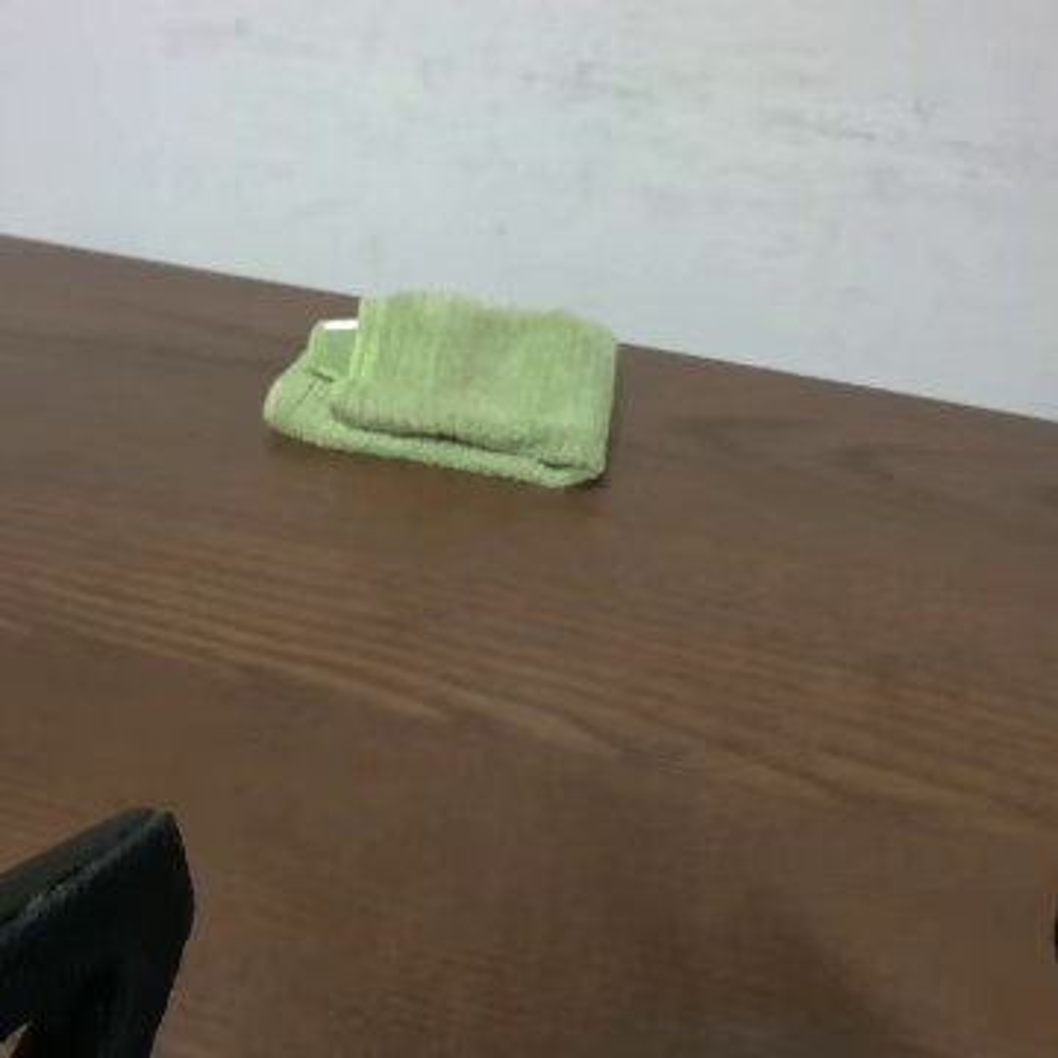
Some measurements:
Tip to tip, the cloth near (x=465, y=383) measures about sixteen centimetres.
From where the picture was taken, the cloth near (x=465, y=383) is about forty-eight centimetres away.
